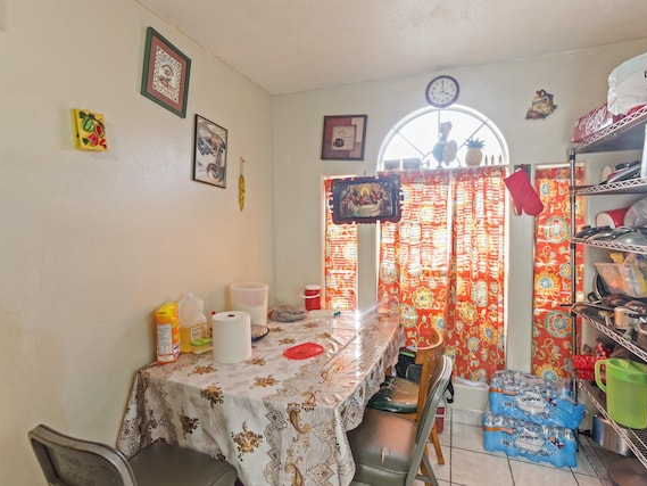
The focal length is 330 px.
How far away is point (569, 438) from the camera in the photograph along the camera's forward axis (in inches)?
74.4

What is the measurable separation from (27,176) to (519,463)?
2736mm

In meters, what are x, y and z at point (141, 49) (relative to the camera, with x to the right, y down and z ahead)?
(-0.85, -0.90, 1.55)

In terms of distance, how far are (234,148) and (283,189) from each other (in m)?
0.60

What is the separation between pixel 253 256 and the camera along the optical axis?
97.5 inches

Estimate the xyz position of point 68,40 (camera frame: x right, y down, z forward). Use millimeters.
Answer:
(-969, -770, 1271)

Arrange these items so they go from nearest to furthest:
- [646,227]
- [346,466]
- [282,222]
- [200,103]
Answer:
[346,466]
[646,227]
[200,103]
[282,222]

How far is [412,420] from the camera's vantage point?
1.60 meters

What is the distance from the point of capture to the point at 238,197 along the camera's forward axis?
2292 mm

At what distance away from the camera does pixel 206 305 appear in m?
1.98

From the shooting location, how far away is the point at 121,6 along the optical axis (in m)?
1.46

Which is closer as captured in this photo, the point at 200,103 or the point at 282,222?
the point at 200,103

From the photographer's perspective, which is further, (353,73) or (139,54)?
(353,73)

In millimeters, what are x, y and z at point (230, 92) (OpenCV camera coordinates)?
(-613, -987, 2195)

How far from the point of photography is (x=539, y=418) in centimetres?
195

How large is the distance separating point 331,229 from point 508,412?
5.48 feet

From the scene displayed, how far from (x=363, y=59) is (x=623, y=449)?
8.85 feet

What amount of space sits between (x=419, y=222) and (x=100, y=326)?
76.6 inches

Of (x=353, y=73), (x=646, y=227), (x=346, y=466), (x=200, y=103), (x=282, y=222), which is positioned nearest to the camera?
(x=346, y=466)

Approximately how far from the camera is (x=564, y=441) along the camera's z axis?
6.22 feet

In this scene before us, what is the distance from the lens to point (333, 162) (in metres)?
2.59

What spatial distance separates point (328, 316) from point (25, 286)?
1539 millimetres

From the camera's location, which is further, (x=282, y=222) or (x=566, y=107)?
(x=282, y=222)
